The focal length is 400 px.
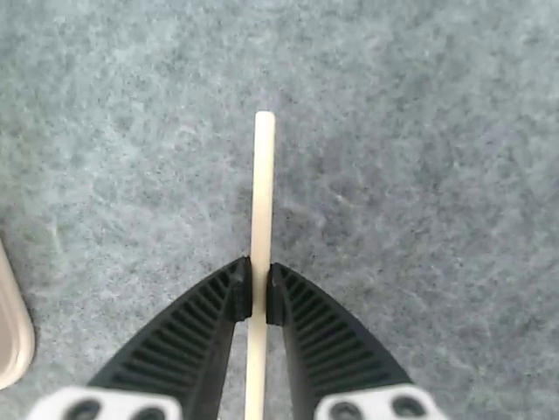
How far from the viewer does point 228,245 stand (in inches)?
5.85

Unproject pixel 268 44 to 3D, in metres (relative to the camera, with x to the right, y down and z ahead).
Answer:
(-0.003, -0.059, 0.145)

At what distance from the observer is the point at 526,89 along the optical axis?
0.123m

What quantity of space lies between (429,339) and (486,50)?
0.310 ft

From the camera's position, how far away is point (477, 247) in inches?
4.96

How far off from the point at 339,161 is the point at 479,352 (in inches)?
3.00

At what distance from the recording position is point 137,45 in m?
0.158

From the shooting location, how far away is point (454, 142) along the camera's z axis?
12.8 cm

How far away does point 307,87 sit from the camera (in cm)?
14.0

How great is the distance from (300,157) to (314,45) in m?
0.040

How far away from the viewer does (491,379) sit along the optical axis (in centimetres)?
12.7

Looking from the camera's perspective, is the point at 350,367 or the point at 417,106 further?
the point at 417,106

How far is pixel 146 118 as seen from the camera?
6.18 inches

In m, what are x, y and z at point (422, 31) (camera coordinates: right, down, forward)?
(0.048, -0.057, 0.130)

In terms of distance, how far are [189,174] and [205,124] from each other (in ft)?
0.066

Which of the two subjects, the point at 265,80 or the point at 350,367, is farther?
the point at 265,80

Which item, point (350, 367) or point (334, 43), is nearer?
point (350, 367)

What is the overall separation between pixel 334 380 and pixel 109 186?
4.67 inches

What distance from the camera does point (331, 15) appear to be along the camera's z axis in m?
0.138

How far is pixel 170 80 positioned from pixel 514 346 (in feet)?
0.496

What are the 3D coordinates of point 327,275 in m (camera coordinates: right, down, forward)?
(0.018, 0.024, 0.139)
